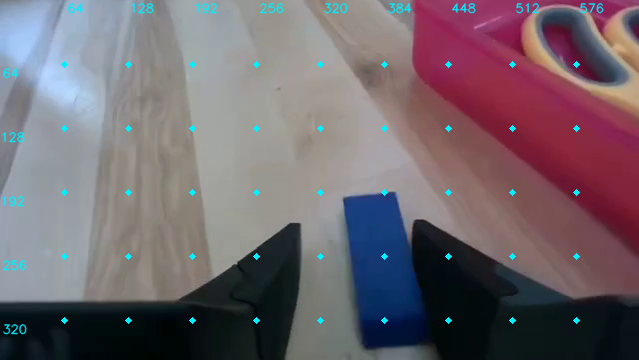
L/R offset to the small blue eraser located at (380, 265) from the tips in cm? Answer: right: 0.6
